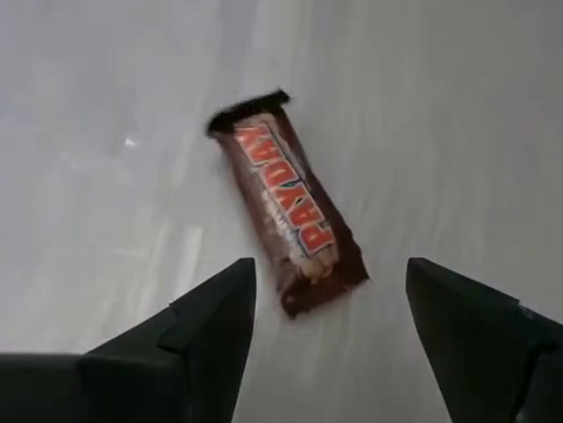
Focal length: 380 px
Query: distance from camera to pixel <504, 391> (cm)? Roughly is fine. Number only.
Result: 6
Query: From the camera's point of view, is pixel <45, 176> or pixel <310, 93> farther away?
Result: pixel <310, 93>
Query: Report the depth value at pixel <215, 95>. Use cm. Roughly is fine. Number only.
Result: 18
